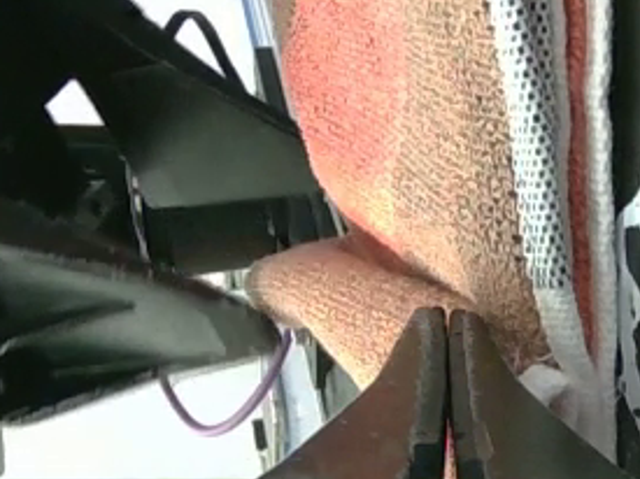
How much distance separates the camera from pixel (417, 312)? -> ~13.9 cm
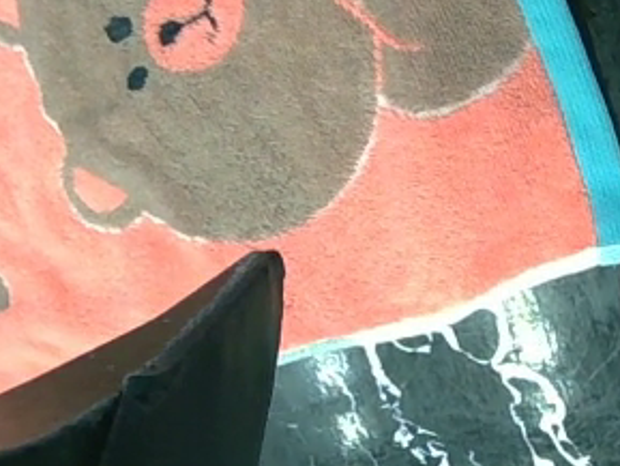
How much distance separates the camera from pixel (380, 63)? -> ~26.7 cm
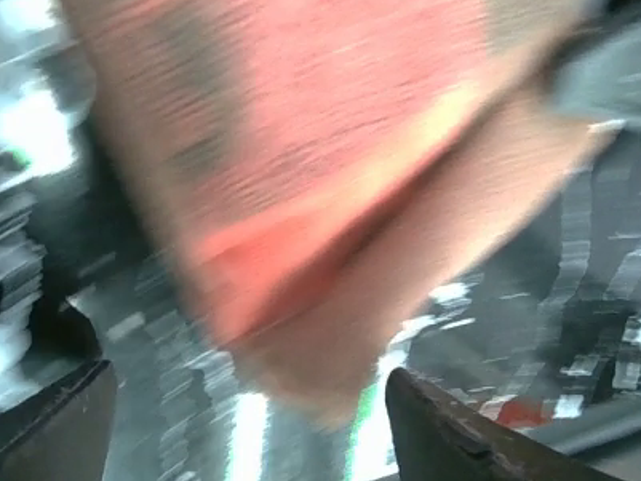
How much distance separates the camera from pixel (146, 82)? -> ~11.5 cm
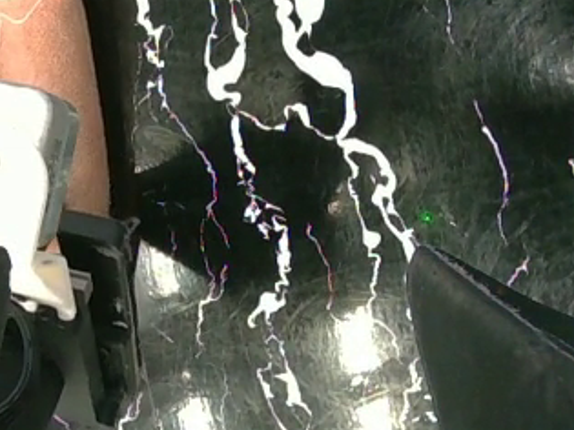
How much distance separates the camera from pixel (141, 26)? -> ~31.7 cm
